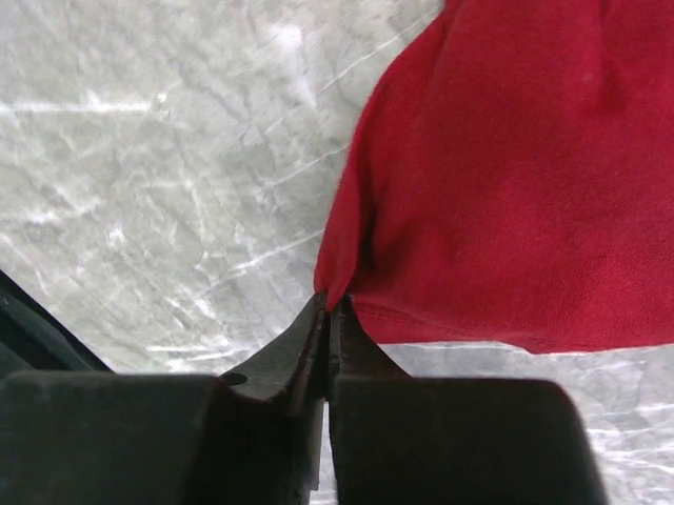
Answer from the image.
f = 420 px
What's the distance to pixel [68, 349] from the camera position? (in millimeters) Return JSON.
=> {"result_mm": 173}
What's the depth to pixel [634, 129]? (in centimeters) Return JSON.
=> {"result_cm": 11.1}
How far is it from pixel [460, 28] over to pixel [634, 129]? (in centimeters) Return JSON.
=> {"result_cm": 5.5}
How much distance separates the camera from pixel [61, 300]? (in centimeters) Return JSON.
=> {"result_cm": 15.8}
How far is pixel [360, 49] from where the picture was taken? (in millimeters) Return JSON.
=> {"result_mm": 110}
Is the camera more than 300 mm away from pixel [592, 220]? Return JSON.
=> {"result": false}
